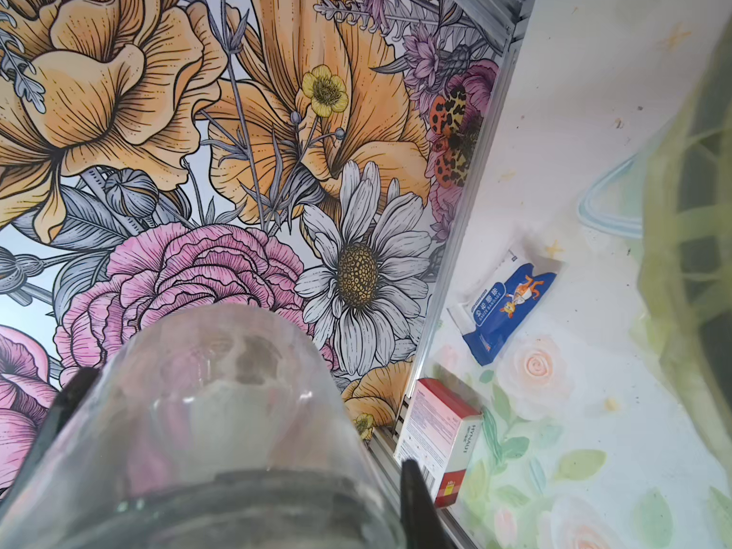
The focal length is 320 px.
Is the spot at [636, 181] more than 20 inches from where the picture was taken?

No

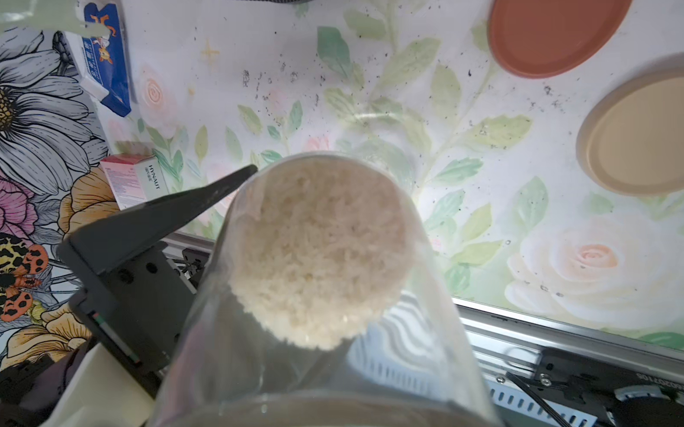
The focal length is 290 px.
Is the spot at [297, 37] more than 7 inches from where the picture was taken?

Yes

